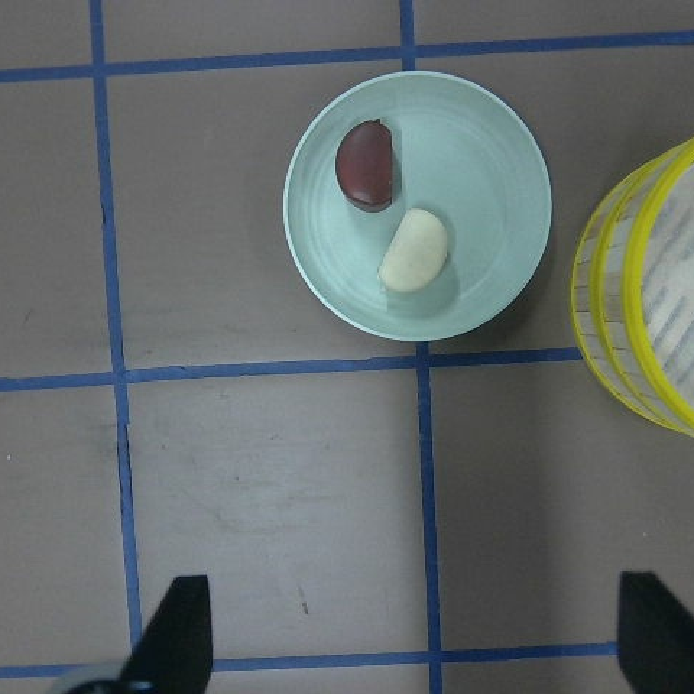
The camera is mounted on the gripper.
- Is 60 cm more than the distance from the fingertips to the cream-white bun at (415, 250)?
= yep
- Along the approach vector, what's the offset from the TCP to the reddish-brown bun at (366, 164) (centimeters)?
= 33.5
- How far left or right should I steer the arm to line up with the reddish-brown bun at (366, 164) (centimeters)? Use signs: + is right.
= -0.7
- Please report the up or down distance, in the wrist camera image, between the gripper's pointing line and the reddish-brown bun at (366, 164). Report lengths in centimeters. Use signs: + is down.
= -15.5
